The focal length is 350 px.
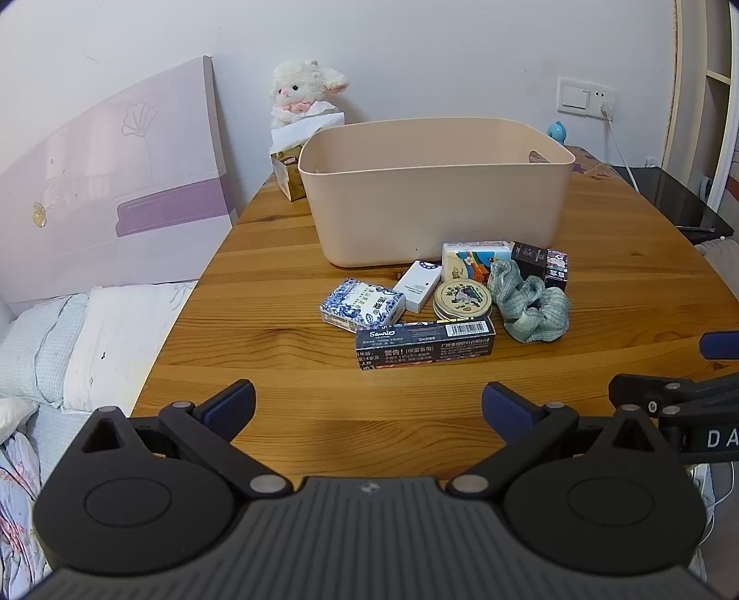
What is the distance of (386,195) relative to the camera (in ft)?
0.984

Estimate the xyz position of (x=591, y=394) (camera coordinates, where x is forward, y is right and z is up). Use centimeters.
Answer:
(22.9, 17.8, -7.6)

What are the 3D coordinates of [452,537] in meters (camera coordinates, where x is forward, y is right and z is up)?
(0.046, 0.013, -0.039)

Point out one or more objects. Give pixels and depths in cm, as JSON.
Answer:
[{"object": "plush lamb", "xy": [303, 90], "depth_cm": 55.5}, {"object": "wooden table", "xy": [287, 276], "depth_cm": 38.4}, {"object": "long black Sanrio box", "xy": [425, 343], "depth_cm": 26.2}, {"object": "small white box", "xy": [416, 286], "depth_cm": 32.4}, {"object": "round tin", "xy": [463, 299], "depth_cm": 29.6}, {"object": "blue-and-white patterned packet", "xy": [363, 304], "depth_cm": 30.2}]

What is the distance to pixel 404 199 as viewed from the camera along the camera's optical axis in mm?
303

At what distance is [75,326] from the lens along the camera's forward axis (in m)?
0.777

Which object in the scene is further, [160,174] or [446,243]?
[160,174]

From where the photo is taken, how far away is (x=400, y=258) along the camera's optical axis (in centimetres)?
35.8

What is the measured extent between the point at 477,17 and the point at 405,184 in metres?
0.572

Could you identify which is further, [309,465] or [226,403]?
[309,465]

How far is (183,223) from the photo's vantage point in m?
0.737

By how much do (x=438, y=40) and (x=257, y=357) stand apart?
69.3 centimetres

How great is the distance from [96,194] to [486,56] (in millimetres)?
1030

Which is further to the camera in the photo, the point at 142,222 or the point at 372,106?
the point at 142,222

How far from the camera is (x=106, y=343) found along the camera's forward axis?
28.45 inches

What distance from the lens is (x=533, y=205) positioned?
31.1 cm

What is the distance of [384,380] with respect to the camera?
0.268 m

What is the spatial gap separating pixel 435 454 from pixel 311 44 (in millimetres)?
754
